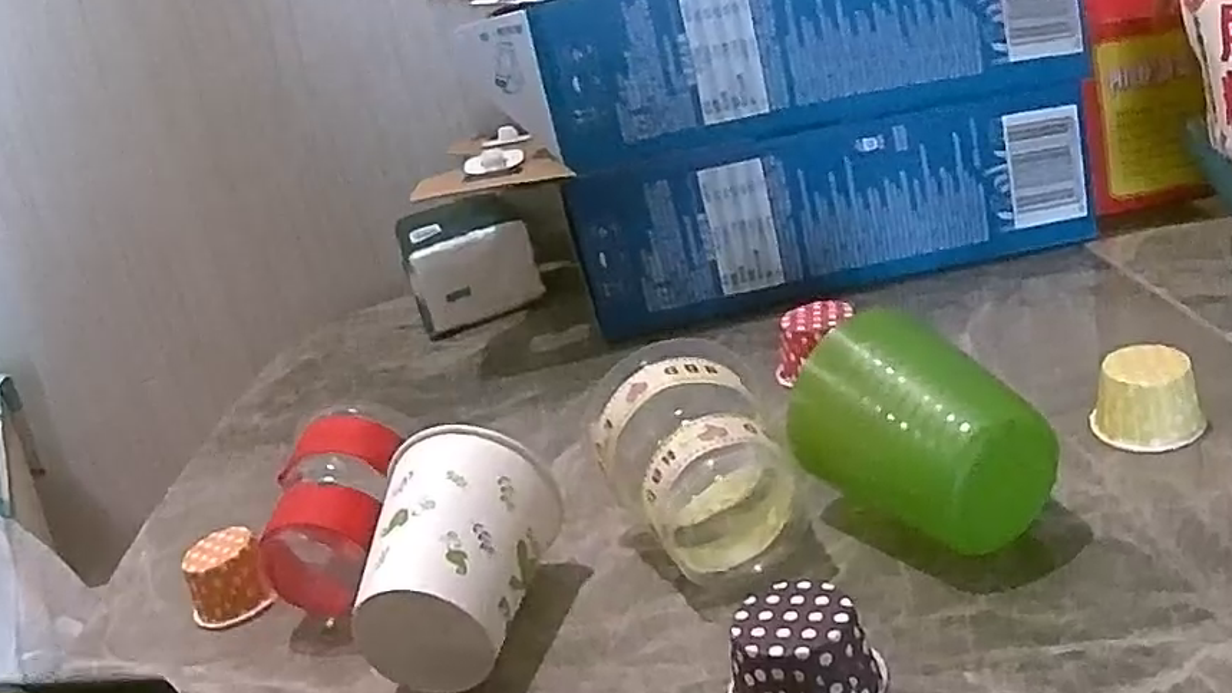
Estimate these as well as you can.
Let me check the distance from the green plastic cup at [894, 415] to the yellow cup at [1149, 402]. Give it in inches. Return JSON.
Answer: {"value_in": 4.6}
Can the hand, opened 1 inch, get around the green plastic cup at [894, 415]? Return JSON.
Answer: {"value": false}
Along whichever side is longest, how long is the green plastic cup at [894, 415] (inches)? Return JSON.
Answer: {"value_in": 3.9}
